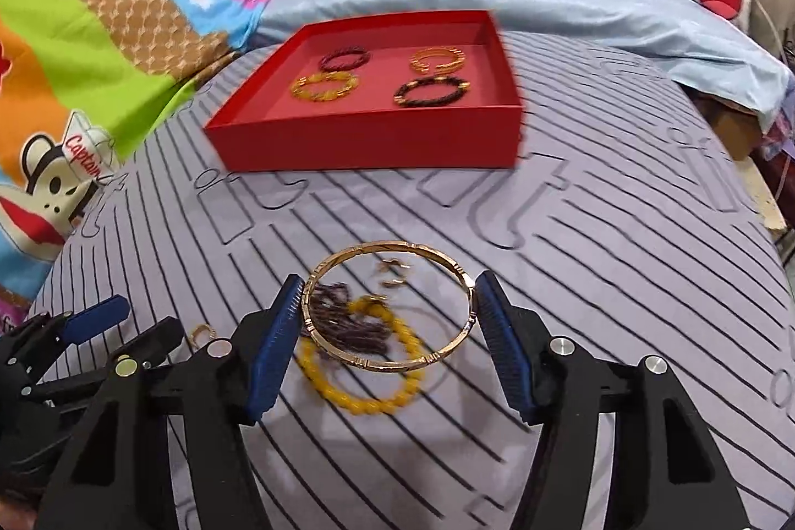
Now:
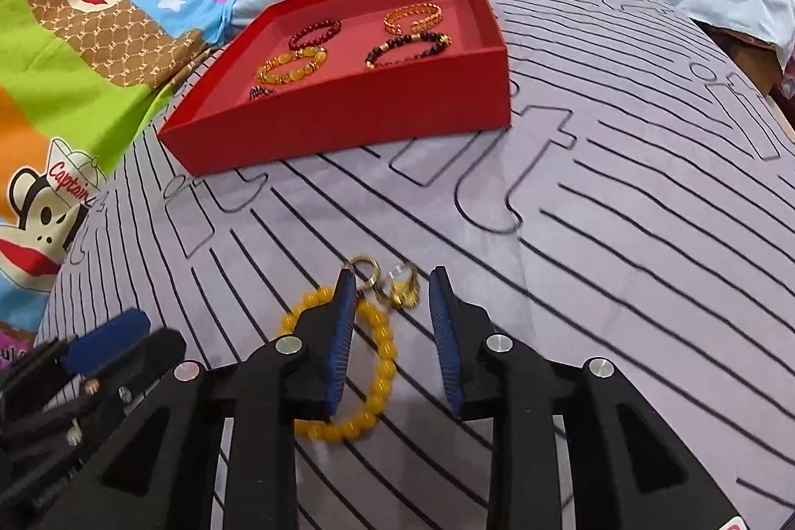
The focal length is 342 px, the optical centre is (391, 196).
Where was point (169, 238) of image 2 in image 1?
[203, 225]
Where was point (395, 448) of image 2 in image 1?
[421, 407]
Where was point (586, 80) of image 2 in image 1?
[580, 135]
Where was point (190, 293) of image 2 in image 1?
[229, 278]
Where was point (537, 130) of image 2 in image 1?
[536, 173]
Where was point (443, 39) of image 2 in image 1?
[464, 86]
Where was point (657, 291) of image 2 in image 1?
[621, 300]
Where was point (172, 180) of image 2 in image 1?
[204, 172]
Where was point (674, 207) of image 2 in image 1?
[639, 242]
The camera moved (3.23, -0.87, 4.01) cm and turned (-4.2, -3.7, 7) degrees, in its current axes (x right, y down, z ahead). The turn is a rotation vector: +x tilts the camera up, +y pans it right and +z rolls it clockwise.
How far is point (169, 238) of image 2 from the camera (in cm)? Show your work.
In image 1: (203, 225)
Lens distortion: too large to triangulate
Depth by eye ≈ 20.7 cm
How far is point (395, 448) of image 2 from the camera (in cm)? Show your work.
In image 1: (421, 407)
Lens distortion: too large to triangulate
Depth by eye ≈ 10.1 cm
